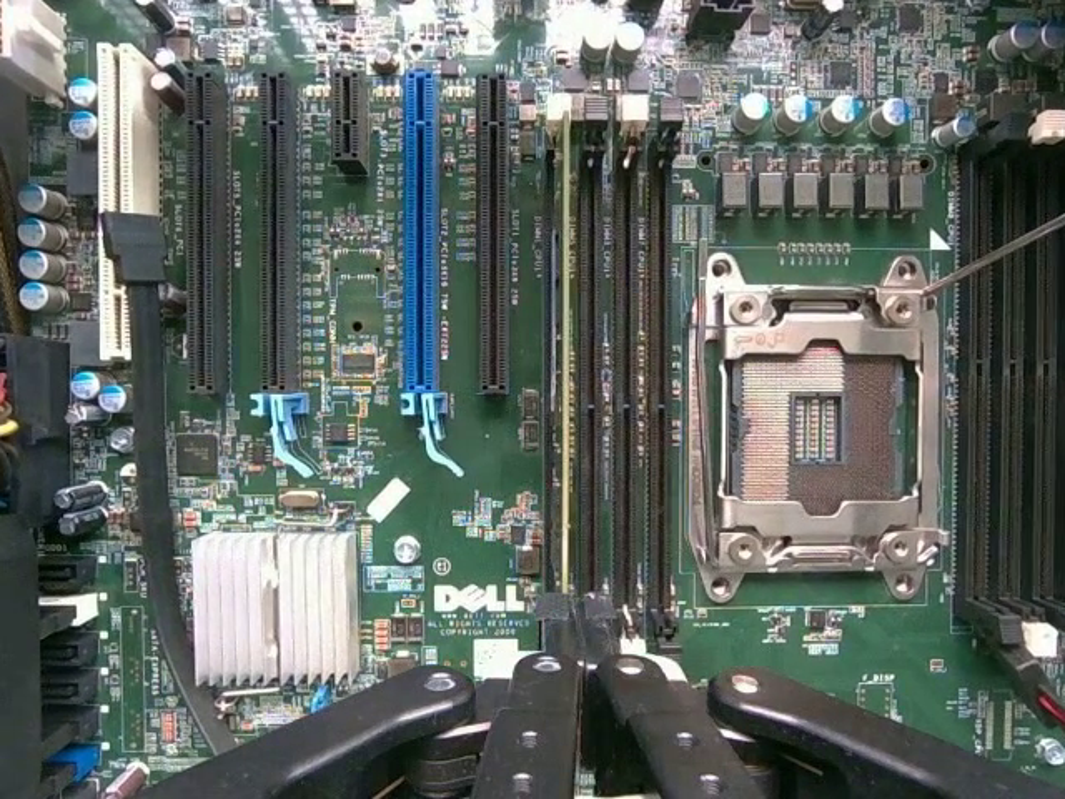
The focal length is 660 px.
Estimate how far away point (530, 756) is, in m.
0.081
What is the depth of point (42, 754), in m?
0.173
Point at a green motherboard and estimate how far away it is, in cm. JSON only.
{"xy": [415, 500], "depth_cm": 19.3}
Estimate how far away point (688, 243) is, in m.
0.193
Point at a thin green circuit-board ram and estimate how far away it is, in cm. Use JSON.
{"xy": [566, 332], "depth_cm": 18.8}
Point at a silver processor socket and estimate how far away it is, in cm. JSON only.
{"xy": [816, 426], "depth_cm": 19.2}
